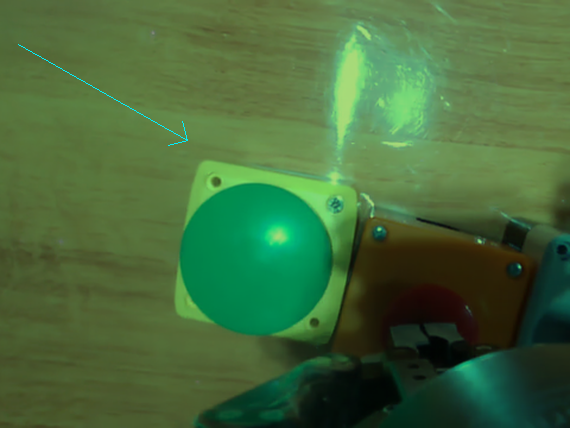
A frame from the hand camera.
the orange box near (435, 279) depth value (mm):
226
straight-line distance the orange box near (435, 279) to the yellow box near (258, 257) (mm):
77
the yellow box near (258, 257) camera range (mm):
211
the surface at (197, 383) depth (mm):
316
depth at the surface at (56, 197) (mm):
318
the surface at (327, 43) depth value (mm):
287
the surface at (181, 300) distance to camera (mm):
241
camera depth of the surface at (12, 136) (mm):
319
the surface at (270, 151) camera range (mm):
297
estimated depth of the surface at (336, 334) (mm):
236
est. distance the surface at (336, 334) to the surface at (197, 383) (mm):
117
